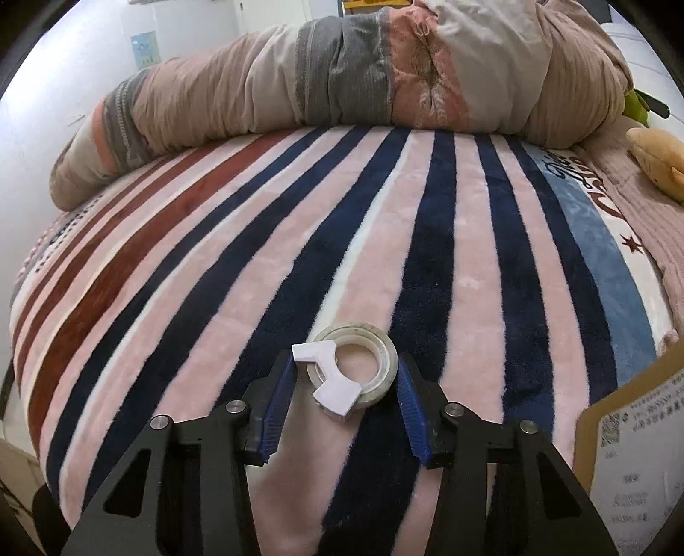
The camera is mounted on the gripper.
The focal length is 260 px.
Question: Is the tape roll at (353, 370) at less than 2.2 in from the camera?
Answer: no

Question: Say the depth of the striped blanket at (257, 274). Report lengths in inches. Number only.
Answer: 7.0

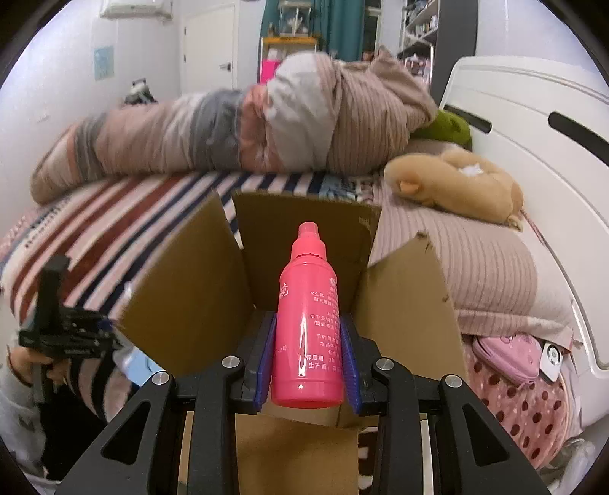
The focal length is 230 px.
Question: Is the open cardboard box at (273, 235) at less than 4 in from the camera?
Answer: no

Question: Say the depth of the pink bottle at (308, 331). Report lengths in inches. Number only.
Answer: 3.7

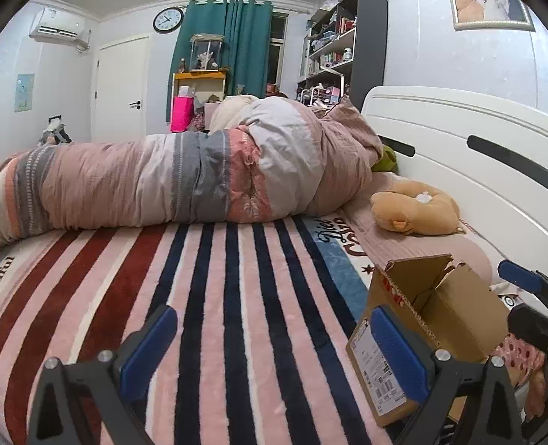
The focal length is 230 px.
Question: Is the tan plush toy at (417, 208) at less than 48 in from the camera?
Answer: yes

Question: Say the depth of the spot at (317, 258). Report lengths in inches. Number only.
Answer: 21.7

